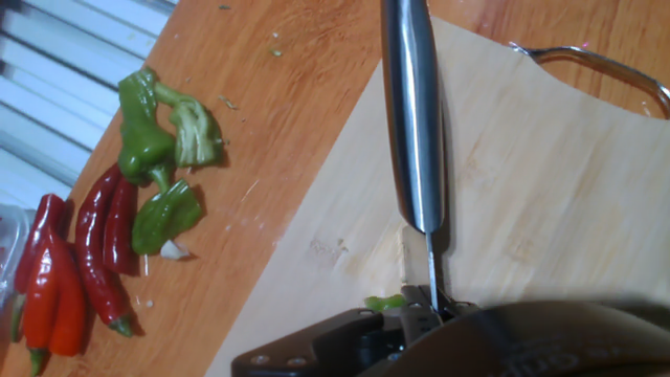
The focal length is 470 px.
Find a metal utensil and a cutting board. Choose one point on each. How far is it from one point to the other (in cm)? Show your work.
Metal utensil: at (408, 41), depth ≈ 21.4 cm
Cutting board: at (559, 163), depth ≈ 26.2 cm
Gap across the image ≈ 10.4 cm
Depth gap = 26.2 − 21.4 = 4.8 cm
Distance = √(gap across the image² + depth gap²) = √(10.4² + 4.8²) = 11.5 cm
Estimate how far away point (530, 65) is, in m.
0.276
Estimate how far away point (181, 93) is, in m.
0.317
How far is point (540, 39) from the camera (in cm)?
29.4
